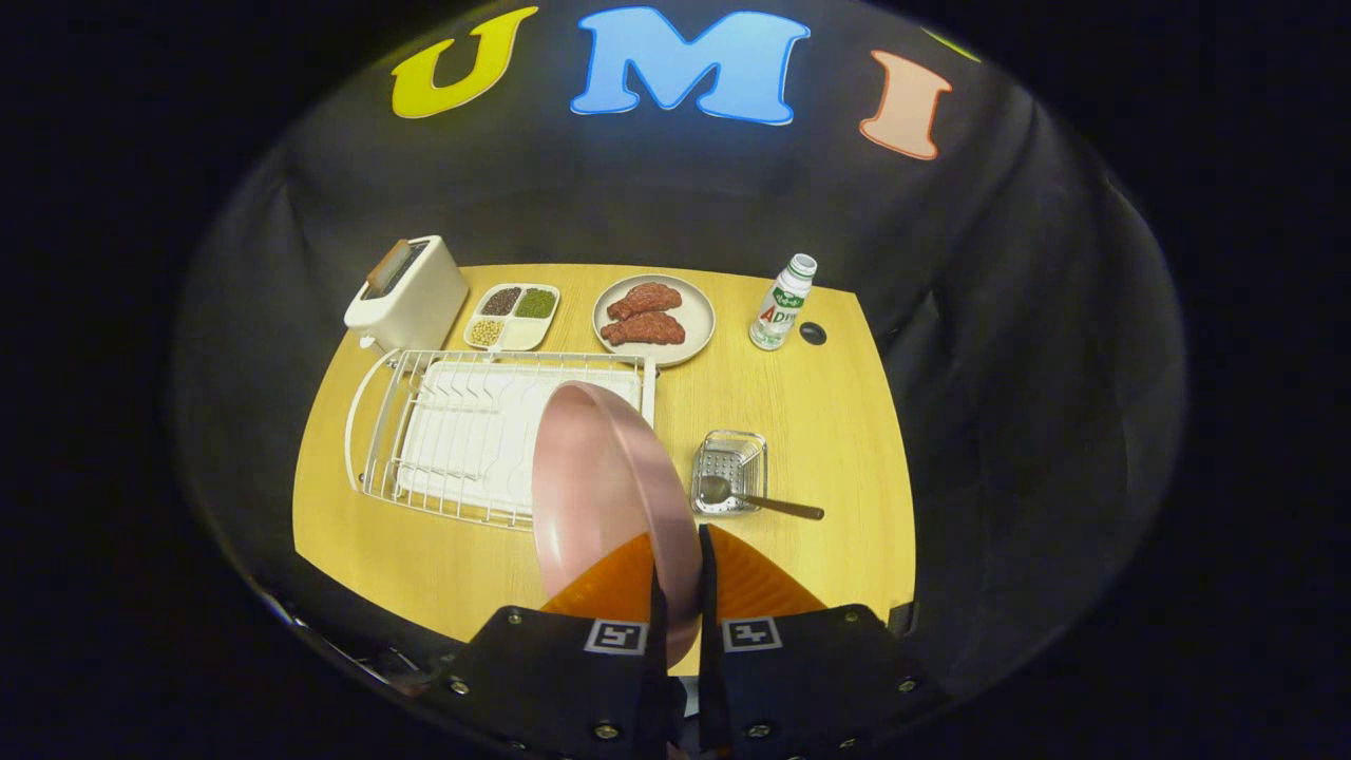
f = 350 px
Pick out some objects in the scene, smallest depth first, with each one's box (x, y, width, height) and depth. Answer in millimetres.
- spoon: [699, 475, 125, 45], 393 mm
- square glass dish: [690, 430, 78, 85], 421 mm
- white dish rack: [344, 350, 313, 180], 422 mm
- white bottle: [749, 253, 68, 97], 470 mm
- white divided plate: [463, 283, 97, 69], 516 mm
- brown meat piece: [601, 311, 84, 35], 538 mm
- brown meat piece: [607, 282, 75, 39], 572 mm
- round white plate: [592, 274, 124, 93], 576 mm

